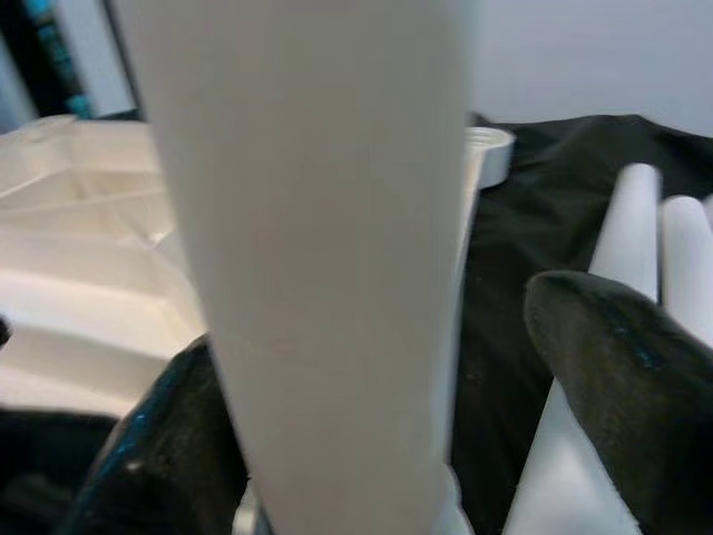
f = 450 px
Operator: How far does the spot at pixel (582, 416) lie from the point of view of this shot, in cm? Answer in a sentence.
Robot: Along the camera's viewing axis, the spot at pixel (582, 416) is 7.2 centimetres out.
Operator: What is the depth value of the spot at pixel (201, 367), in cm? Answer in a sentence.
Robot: Looking through the camera, the spot at pixel (201, 367) is about 6.5 centimetres away.
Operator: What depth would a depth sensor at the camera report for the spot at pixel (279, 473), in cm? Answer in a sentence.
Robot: Along the camera's viewing axis, the spot at pixel (279, 473) is 6.6 centimetres out.
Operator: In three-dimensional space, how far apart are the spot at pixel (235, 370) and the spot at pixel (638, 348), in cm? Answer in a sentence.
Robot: The actual distance between the spot at pixel (235, 370) and the spot at pixel (638, 348) is close to 5.9 centimetres.
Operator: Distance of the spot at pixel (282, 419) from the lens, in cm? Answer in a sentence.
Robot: The range from the camera to the spot at pixel (282, 419) is 6.3 centimetres.
